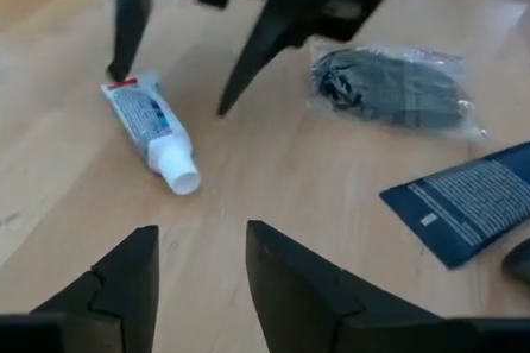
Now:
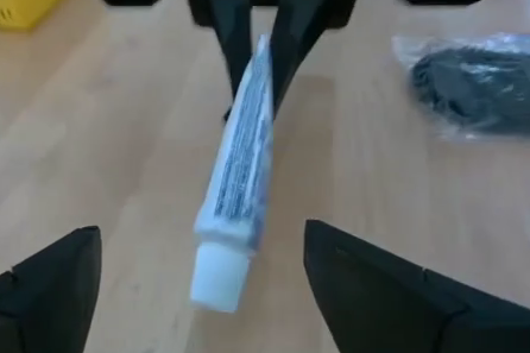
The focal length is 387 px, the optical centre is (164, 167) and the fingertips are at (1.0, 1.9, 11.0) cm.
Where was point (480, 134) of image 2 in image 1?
[348, 116]
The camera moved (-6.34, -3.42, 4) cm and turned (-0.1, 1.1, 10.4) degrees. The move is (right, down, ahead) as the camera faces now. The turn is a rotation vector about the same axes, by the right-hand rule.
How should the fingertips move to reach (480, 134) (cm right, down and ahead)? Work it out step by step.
In image 1: (348, 116)
Lens distortion: small
With the camera's turn undone = (348, 116) rotated by (0.1, -1.1, -10.4) degrees = (327, 84)
Shift in x = 327 - 480 = -153 px
Pixels from centre = 327 - 164 = 163 px
Depth = (focal length * move right - pixels from centre * move ahead) / shift = (387 * (-6.34) - 163 * 4) / (-153) = (-2453.58 - 652) / (-153) = -3105.58 / (-153) = 20.3 cm
Right of the camera ≈ 16.8 cm
Down from the camera ≈ -1.7 cm
From the fingertips = (right, down, depth) - fingertips = (16.8, -1.7, 20.3) - (1.0, 1.9, 11.0) = (15.8, -3.6, 9.3) cm
Is that point where the fingertips would close? no
